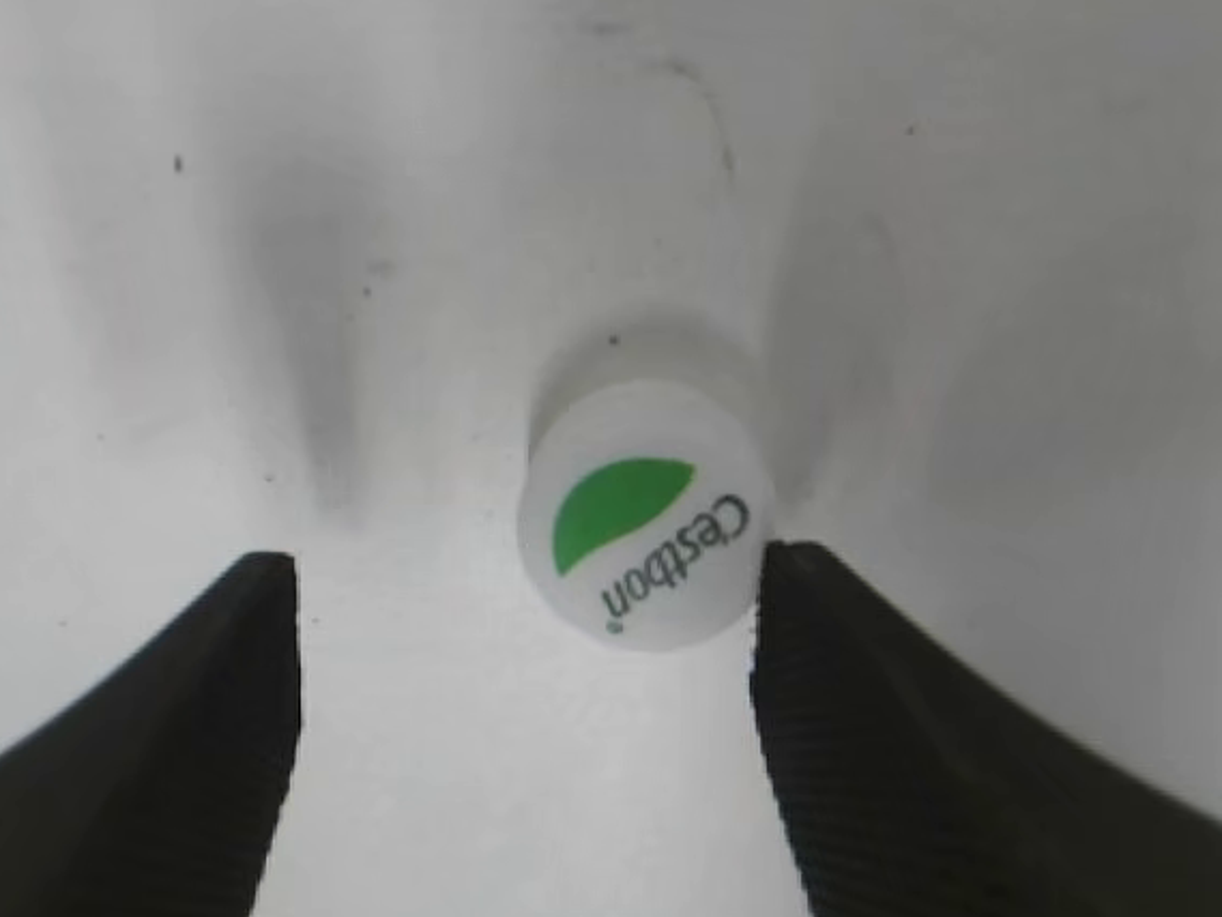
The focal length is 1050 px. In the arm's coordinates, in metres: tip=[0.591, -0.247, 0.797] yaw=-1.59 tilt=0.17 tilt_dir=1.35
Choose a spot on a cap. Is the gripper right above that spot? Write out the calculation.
Cap: at (647, 512)
Going straight down, the gripper lands at: (534, 607)
Gap right in the picture ≈ 0.013 m
Gap up in the picture ≈ 0.014 m
Picture right, in the arm's axes = (cos(yaw), sin(yaw)) = (cos(-1.59), sin(-1.59)) = (-0.019, -1.000)
Picture up, in the arm's axes = (-sin(yaw), cos(yaw)) = (1.000, -0.019)
Move = gap right · picture right + gap up · picture up = 0.013 · (-0.019, -1.000) + 0.014 · (1.000, -0.019) = (0.014, -0.013) m
New position = tip + move = (0.591, -0.247) + (0.014, -0.013) = (0.605, -0.260) m
Length of the move = √(0.014² + (-0.013)²) = 0.019 m
Lined up (within 0.02 m)? 0.019 < 0.02, so yes
